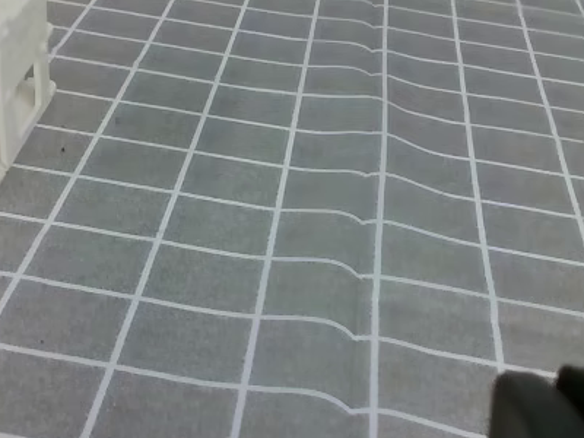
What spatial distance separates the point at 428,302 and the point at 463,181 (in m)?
0.102

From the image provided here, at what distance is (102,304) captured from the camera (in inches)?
12.99

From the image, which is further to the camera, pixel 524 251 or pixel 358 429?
pixel 524 251

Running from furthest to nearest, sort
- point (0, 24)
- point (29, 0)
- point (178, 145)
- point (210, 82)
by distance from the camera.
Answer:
point (210, 82) > point (178, 145) > point (29, 0) > point (0, 24)

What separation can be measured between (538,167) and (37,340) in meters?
0.277

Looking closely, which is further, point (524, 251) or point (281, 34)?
point (281, 34)

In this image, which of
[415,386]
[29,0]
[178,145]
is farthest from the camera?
[178,145]

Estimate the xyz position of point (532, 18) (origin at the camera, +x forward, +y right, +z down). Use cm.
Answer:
(64.4, 16.5, -13.9)

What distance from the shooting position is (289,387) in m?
0.310

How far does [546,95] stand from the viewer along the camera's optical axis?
21.29 inches

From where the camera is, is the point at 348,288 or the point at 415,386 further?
the point at 348,288

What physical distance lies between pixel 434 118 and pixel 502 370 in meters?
0.195

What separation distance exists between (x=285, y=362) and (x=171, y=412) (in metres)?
0.049

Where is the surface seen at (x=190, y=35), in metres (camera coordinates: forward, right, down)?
(0.543, -0.062, -0.112)

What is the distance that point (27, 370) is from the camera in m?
0.297

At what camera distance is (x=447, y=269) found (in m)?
0.383

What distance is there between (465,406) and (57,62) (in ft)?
0.981

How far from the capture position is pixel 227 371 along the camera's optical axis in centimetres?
31.1

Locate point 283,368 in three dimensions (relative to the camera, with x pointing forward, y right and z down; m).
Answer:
(0.317, -0.003, 0.054)

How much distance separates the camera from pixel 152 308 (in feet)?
1.092

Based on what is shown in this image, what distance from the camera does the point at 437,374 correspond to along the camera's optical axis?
328 millimetres

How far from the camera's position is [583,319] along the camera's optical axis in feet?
1.211

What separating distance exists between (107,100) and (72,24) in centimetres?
9.7
